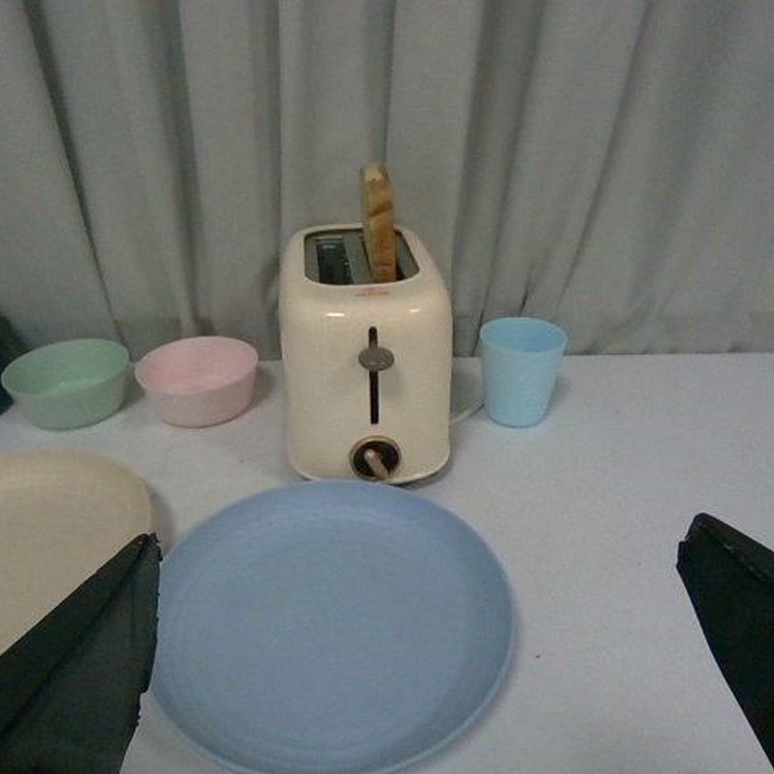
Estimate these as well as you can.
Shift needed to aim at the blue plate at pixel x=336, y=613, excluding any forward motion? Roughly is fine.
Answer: left: 1cm, then down: 26cm
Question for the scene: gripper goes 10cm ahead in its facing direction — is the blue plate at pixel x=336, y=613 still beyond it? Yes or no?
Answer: yes
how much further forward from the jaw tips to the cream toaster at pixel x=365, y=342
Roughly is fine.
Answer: about 33cm
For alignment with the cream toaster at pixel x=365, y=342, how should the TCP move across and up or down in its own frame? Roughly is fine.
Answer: right: 1cm, then down: 12cm
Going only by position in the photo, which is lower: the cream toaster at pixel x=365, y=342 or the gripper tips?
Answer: the gripper tips
